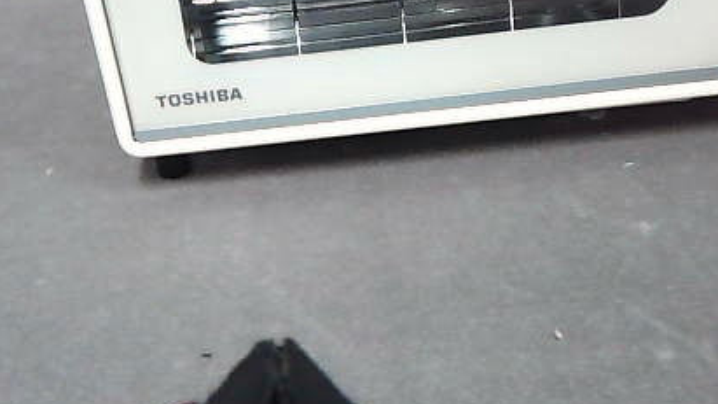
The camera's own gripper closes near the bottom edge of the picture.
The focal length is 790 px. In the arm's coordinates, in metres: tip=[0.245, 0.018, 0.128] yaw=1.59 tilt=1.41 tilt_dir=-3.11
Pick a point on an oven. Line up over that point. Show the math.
Oven: pixel (402, 91)
Going straight down, the gripper lands: below the image
Gap right in the image ≈ 0.056 m
Gap up in the image ≈ 0.270 m
Image right, in the arm's axes = (cos(yaw), sin(yaw)) = (cos(1.59), sin(1.59)) = (-0.019, 1.000)
Image up, in the arm's axes = (-sin(yaw), cos(yaw)) = (-1.000, -0.019)
Move = gap right × image right + gap up × image up = 0.056 × (-0.019, 1.000) + 0.270 × (-1.000, -0.019) = (-0.271, 0.051) m
Target = tip + move = (0.245, 0.018) + (-0.271, 0.051) = (-0.026, 0.069) m
Length of the move = √((-0.271)² + 0.051²) = 0.276 m
Already lined up (within 0.02 m)? 0.276 ≥ 0.02, so no
